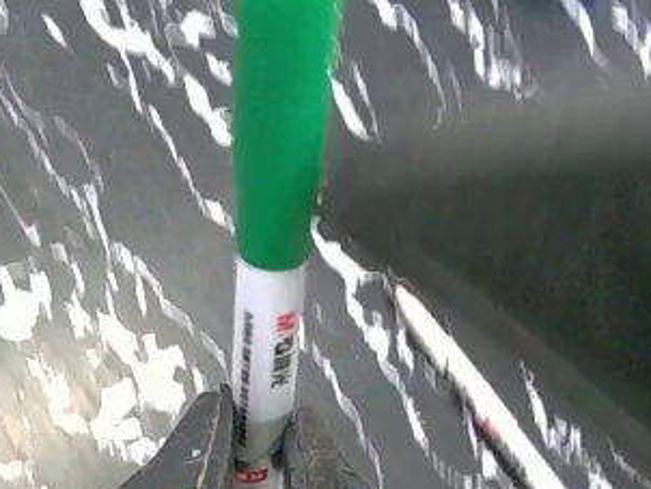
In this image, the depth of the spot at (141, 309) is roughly 29.8 centimetres.
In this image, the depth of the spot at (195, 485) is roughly 10.2 centimetres.
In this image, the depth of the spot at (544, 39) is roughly 48.7 centimetres.
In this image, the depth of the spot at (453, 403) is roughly 35.2 centimetres.
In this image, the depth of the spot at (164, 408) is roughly 28.8 centimetres.
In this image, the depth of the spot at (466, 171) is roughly 9.4 centimetres.
